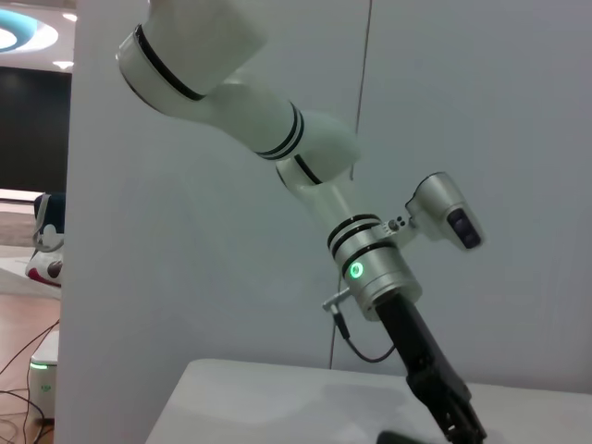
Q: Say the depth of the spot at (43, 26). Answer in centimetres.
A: Approximately 476.8 cm.
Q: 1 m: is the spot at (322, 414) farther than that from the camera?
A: No.
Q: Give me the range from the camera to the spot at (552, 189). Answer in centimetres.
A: Approximately 77.1 cm.
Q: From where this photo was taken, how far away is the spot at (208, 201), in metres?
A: Approximately 0.768 m.
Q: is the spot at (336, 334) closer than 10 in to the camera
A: No.
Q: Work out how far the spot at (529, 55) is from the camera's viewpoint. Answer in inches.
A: Approximately 29.3 in.
